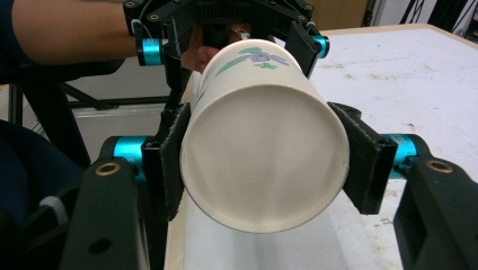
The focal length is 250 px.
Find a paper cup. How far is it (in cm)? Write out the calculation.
Location: (264, 149)
Edges: (188, 191), (319, 95)
Span in the image = √((319 - 188)² + (191 - 95)²) = 162 px
Actual span ≈ 5.5 cm
Distance = focal length × actual span / span in the image = 250 × 5.5 / 162 = 8.5 cm
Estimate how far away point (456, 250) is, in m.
0.05
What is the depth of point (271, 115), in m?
0.08
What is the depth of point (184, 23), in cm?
17.2
